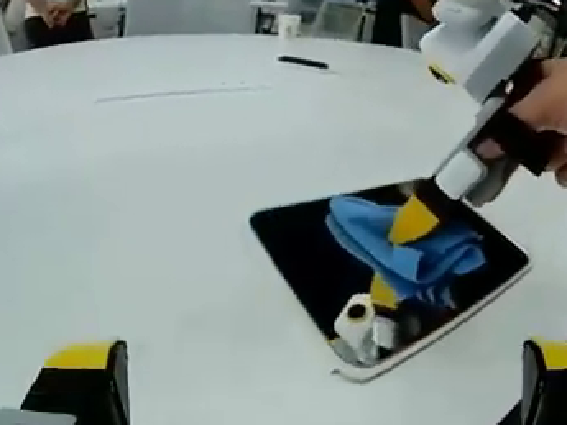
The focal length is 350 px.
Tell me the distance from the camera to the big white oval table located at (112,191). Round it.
around 13 inches
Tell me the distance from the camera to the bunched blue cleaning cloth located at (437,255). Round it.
around 9 inches
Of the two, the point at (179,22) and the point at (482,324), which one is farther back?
the point at (179,22)
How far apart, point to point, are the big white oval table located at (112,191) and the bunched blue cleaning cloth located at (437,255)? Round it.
around 12 inches
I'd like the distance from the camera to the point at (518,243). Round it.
around 13 inches
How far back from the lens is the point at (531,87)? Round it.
around 7 inches
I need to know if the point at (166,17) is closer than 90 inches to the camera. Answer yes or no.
yes
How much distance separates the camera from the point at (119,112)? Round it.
around 19 inches
